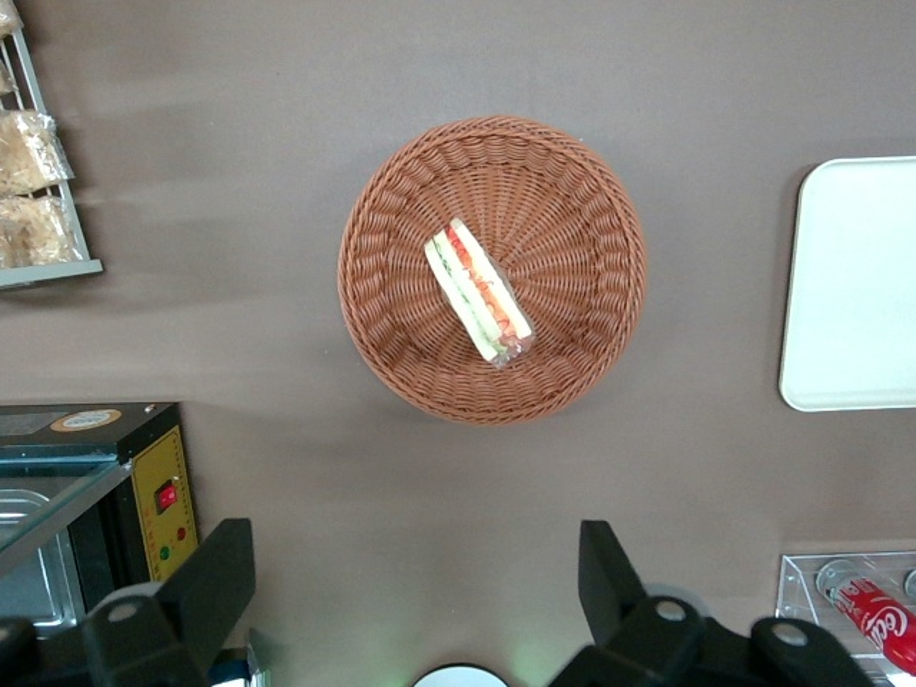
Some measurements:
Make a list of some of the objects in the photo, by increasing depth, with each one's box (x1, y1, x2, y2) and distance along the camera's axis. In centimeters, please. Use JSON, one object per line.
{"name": "black toaster oven", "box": [0, 402, 198, 637], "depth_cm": 47.2}
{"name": "wrapped sandwich", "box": [425, 219, 535, 368], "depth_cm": 48.9}
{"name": "wrapped sandwich", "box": [0, 196, 84, 268], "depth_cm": 54.2}
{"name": "brown wicker basket", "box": [338, 116, 645, 425], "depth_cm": 55.7}
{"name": "white tray", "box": [780, 157, 916, 411], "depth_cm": 59.6}
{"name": "red cola bottle", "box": [816, 560, 916, 676], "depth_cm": 60.3}

